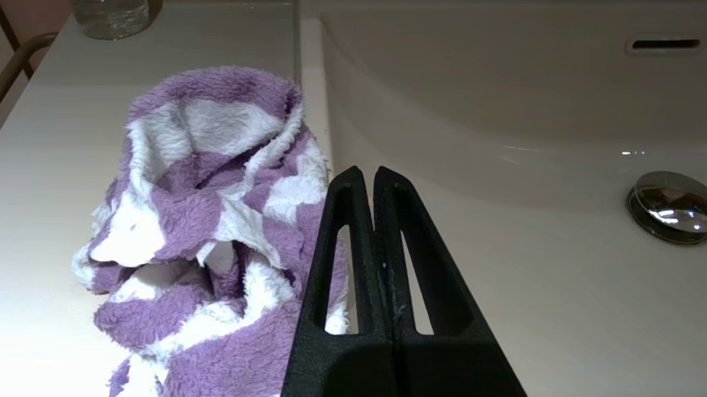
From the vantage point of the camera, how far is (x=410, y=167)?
1.365 ft

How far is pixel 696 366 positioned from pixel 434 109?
0.885 feet

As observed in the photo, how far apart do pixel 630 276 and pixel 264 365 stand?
28.4 cm

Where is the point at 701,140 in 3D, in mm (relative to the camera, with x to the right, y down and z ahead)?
(301, -51, 446)

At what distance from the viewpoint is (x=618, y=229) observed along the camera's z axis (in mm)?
378

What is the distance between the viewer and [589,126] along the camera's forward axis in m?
0.45

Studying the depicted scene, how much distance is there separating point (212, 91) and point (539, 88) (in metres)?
0.32

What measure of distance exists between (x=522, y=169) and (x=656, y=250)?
0.372 feet

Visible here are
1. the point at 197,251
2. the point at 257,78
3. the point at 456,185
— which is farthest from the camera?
the point at 456,185

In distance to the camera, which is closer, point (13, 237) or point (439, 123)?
point (13, 237)

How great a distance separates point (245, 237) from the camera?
172 mm

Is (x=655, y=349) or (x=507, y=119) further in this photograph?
(x=507, y=119)

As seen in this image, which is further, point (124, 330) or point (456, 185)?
point (456, 185)

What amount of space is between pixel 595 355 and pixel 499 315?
2.27 inches

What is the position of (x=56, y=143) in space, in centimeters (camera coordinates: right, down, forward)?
(-22.3, -4.1, 36.0)

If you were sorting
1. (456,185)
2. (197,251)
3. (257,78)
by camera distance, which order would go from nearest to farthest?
(197,251)
(257,78)
(456,185)

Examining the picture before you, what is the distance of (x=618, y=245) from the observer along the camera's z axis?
36.6cm

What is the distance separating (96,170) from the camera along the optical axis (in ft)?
1.12

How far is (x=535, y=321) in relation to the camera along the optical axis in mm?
315

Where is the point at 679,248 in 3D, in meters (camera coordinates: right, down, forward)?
(0.233, 0.036, 0.366)

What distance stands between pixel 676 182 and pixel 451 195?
0.585ft

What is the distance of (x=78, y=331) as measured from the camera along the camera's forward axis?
0.25 m

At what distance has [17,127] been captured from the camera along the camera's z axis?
1.215 feet
